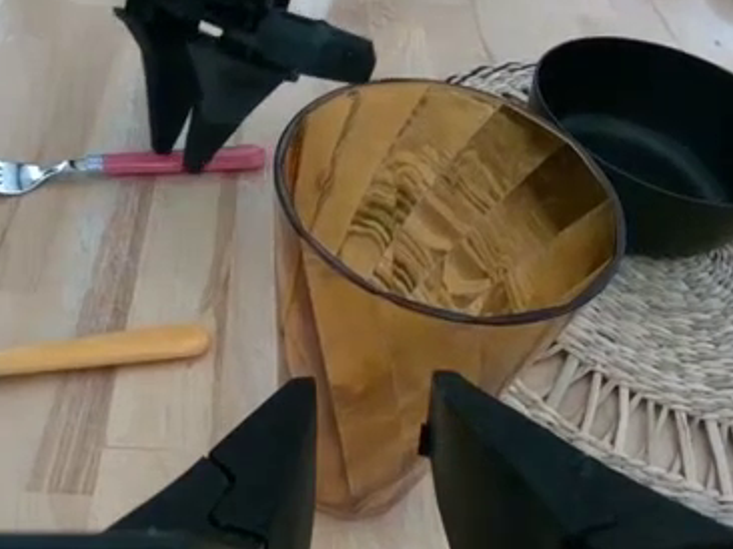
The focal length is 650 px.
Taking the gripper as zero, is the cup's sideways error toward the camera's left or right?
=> Right
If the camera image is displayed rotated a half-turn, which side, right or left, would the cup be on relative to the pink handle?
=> Left
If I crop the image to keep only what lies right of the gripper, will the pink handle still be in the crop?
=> No
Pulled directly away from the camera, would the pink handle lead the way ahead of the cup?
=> Yes
